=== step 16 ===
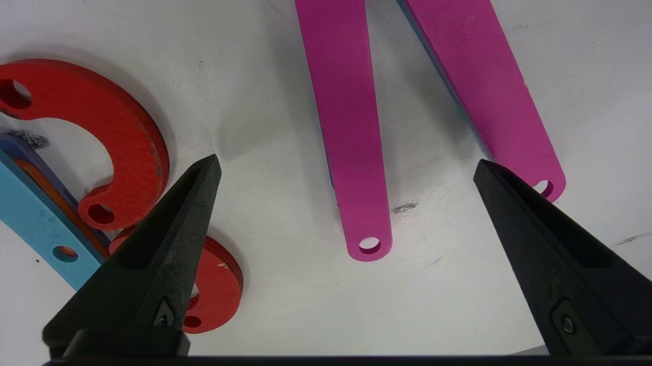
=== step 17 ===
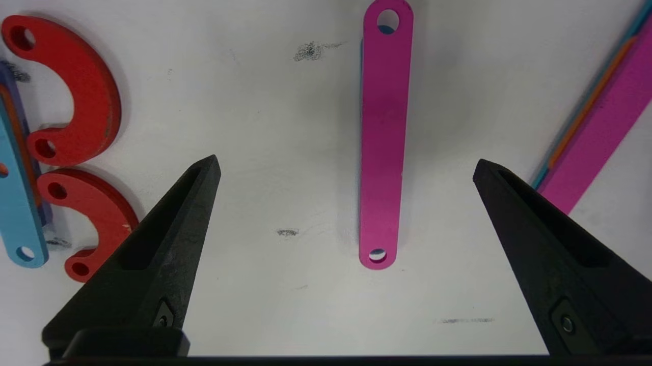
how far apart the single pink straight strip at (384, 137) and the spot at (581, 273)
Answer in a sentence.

The distance separating the single pink straight strip at (384, 137) and the spot at (581, 273) is roughly 0.093 metres.

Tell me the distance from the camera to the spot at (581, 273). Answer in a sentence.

The camera's distance to the spot at (581, 273) comes out to 0.072 metres.

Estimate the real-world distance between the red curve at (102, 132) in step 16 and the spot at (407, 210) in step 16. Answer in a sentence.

The distance separating the red curve at (102, 132) in step 16 and the spot at (407, 210) in step 16 is roughly 0.124 metres.

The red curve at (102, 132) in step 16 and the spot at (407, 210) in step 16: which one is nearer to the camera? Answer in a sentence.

Looking at the red curve at (102, 132) in step 16 and the spot at (407, 210) in step 16, what sits nearer the lens is the red curve at (102, 132) in step 16.

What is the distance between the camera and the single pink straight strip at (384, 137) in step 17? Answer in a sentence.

As far as I can tell, the single pink straight strip at (384, 137) in step 17 is 0.150 metres from the camera.

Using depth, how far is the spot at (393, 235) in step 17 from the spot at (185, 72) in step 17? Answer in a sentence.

The distance from the spot at (393, 235) in step 17 to the spot at (185, 72) in step 17 is 0.129 metres.

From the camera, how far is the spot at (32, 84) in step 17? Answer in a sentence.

As far as I can tell, the spot at (32, 84) in step 17 is 0.155 metres from the camera.

